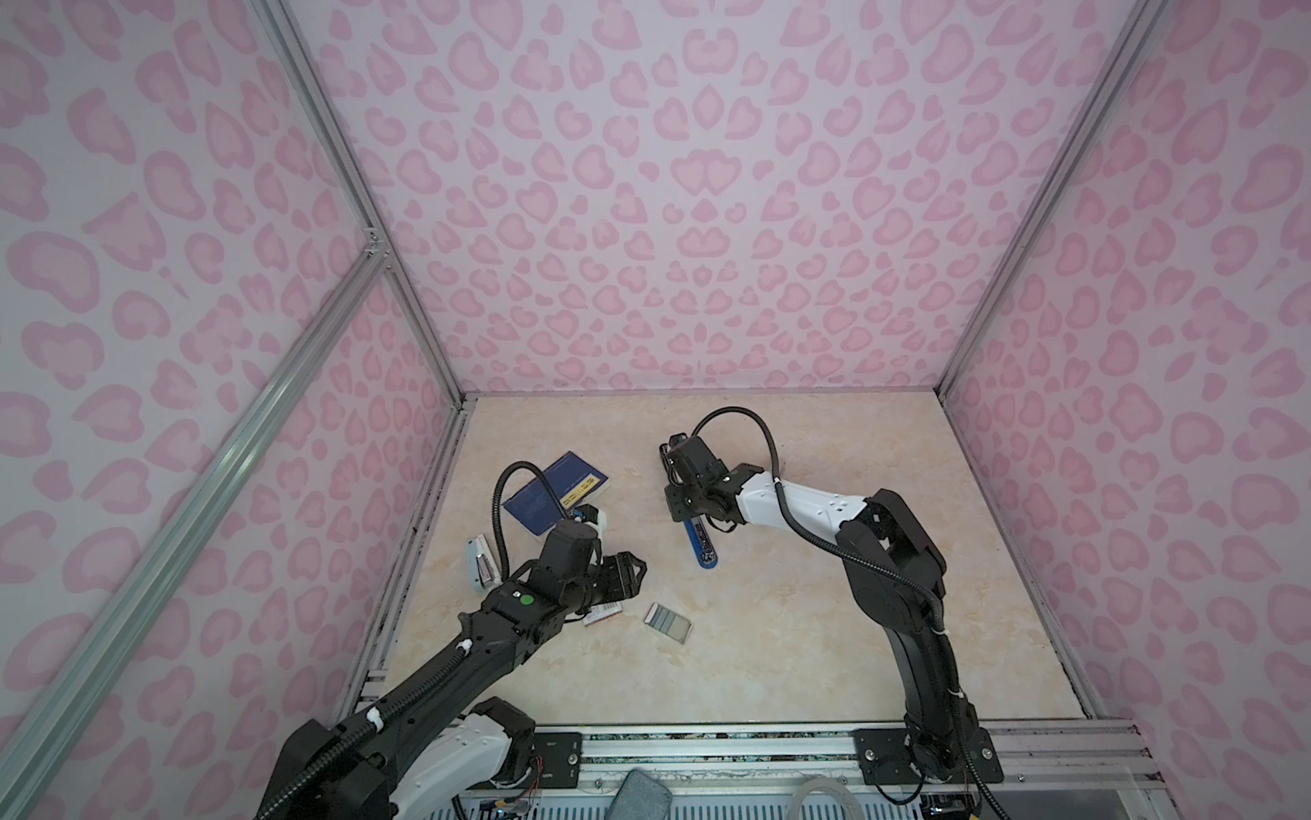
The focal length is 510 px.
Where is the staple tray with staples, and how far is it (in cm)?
(674, 626), 87.4 cm
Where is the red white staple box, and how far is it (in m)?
(597, 613), 0.883 m
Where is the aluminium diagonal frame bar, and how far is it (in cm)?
(365, 267), 87.9 cm
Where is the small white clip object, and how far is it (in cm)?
(482, 562), 94.6 cm
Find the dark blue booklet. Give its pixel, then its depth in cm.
(576, 482), 105.0 cm
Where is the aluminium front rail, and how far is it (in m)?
(1033, 753), 0.765 m
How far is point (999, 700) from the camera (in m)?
0.814
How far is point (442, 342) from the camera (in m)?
1.139
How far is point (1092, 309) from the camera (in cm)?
84.7
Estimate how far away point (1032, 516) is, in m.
1.005
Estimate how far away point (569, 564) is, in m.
0.639
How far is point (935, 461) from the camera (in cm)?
111.0
